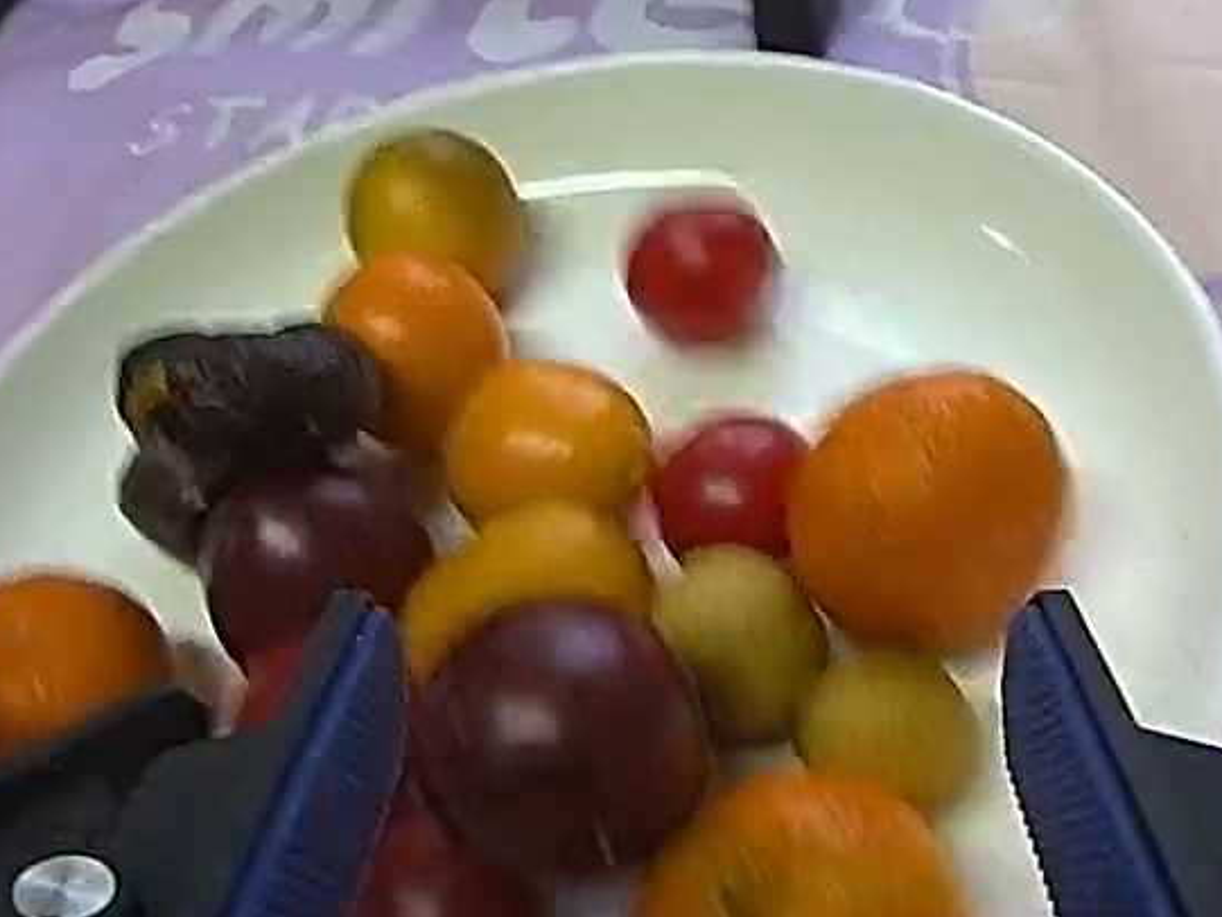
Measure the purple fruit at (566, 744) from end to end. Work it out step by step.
Actual size ≈ 3.6 cm
Edges: (463, 632), (658, 843)
Apparent size = √((658 − 463)² + (843 − 632)²) = 287 px
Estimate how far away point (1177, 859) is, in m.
0.082
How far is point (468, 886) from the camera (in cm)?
17.1
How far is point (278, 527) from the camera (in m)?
0.214
